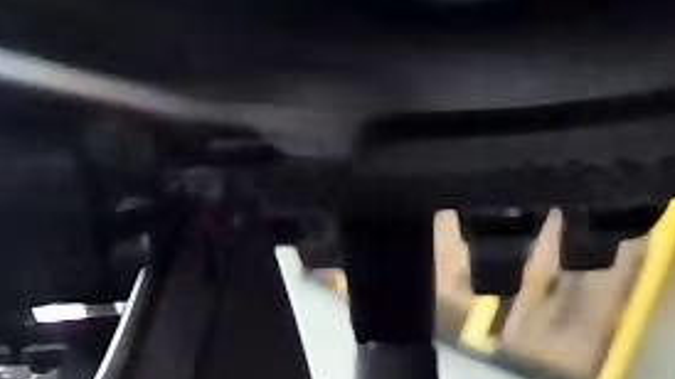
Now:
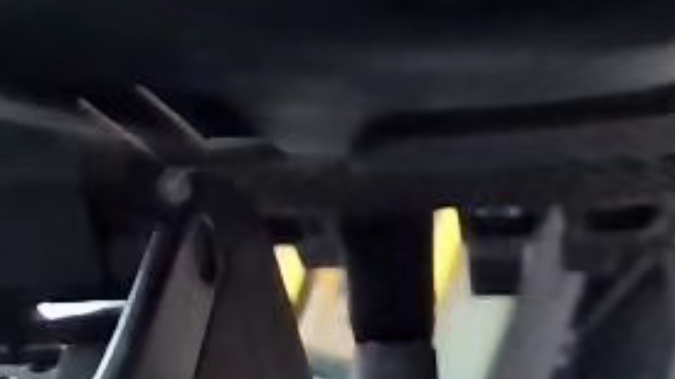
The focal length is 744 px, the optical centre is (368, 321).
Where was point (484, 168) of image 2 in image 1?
on the gripper
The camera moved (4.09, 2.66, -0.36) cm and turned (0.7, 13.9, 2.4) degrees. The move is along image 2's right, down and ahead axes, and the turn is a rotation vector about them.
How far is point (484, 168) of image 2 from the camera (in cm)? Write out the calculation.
Match in image 1: it moves with the camera, so can't triangulate
Estimated depth: about 6.5 cm
